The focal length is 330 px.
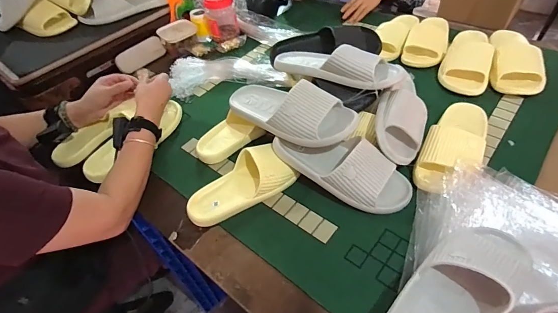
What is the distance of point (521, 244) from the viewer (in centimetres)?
48.4

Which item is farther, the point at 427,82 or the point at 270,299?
the point at 427,82

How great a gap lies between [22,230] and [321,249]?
1.448ft

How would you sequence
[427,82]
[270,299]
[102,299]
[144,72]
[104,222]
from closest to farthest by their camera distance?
[270,299], [104,222], [102,299], [427,82], [144,72]

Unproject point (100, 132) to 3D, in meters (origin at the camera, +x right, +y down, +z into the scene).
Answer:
(-0.406, -0.054, 0.748)

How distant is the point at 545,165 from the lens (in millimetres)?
611

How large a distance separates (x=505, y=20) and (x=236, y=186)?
188.8 centimetres

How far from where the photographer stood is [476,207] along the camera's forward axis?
516mm

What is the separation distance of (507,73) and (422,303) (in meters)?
0.57

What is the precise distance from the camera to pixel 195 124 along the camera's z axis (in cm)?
79.9

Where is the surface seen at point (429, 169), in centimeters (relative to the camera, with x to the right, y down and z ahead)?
(26.6, 2.3, 58.1)

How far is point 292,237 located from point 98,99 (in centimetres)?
55.3

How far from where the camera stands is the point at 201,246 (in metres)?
0.57

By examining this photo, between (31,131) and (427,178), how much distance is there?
83.0 cm

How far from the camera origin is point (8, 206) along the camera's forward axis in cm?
43.0

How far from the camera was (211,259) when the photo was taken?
55.6 centimetres

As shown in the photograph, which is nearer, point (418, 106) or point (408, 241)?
point (408, 241)

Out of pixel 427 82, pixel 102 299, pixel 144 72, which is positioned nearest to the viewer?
pixel 102 299

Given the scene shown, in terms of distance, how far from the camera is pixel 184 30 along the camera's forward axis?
3.163ft

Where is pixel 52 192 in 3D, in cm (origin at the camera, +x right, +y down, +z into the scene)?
(-33.9, 5.4, 49.2)

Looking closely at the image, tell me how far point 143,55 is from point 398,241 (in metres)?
0.85

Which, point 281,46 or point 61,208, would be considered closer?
point 61,208

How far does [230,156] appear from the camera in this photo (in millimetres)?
692
